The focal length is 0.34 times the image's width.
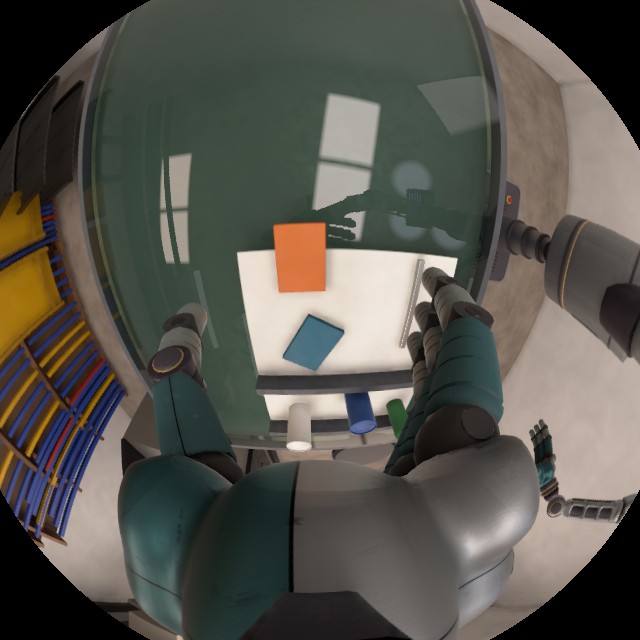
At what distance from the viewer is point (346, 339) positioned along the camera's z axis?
0.494 m

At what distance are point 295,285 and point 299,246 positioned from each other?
0.247 ft

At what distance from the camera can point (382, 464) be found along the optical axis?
9.572 feet

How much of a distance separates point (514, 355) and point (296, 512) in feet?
9.539

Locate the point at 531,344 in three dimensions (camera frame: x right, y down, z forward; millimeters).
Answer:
(2374, 275, 1620)

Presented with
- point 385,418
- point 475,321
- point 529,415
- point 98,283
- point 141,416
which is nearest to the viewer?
point 475,321

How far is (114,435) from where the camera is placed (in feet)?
5.667

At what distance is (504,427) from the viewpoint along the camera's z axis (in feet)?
6.089

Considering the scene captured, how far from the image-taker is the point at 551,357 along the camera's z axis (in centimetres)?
131.2

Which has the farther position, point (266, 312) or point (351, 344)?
point (351, 344)

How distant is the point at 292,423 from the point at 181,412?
1.726 feet

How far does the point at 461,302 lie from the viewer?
4.50 inches

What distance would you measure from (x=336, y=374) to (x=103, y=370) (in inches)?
100.42

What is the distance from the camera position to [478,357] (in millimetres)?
70

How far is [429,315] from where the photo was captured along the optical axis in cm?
17.6

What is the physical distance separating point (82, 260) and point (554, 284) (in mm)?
2880

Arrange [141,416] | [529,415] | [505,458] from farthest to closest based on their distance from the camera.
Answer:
[529,415] > [141,416] > [505,458]

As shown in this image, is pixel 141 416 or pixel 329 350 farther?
pixel 141 416

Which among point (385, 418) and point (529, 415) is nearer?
point (385, 418)

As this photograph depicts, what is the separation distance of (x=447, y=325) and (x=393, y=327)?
0.382 m

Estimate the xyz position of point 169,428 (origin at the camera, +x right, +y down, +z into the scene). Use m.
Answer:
(-0.069, 0.050, 0.075)

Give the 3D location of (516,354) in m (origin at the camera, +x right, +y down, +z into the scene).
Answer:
(2.301, 0.404, 1.801)

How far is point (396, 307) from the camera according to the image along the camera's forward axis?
1.498 feet
